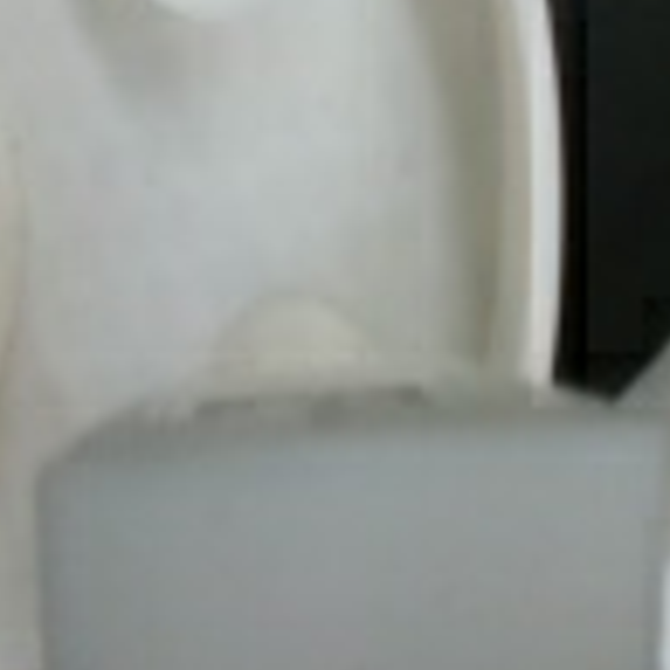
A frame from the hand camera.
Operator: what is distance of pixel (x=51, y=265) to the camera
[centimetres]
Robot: Around 15.1 centimetres.
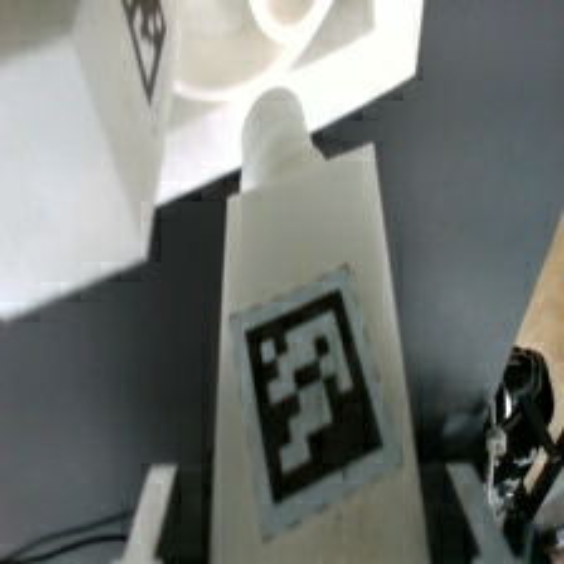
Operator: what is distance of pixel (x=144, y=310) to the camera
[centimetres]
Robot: Around 25.0 centimetres.
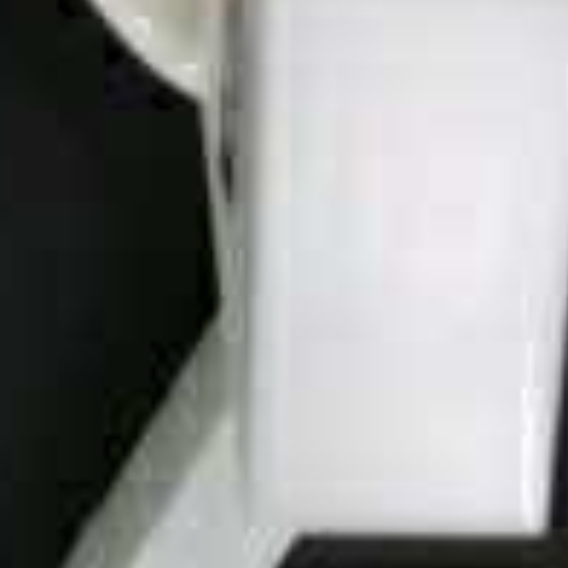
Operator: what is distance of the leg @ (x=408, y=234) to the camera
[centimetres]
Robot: Around 10.0 centimetres.
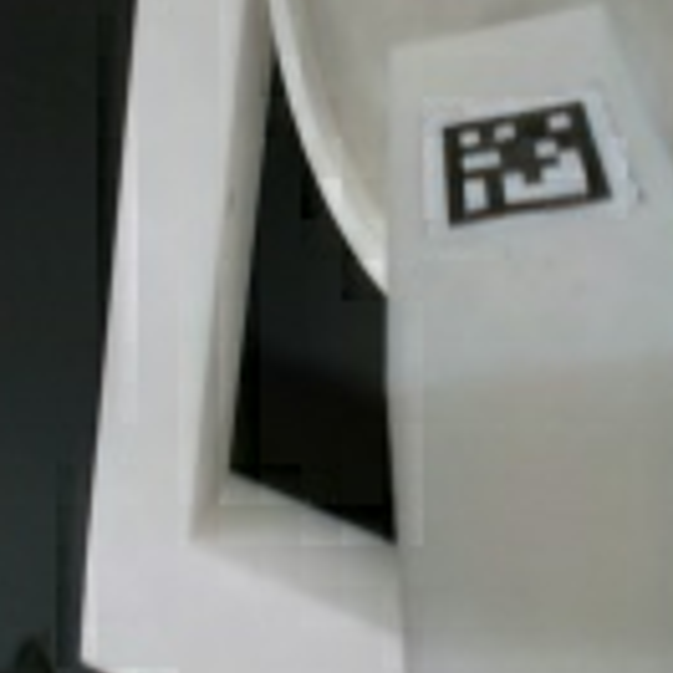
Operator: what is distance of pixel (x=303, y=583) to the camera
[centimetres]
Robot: Around 15.7 centimetres.
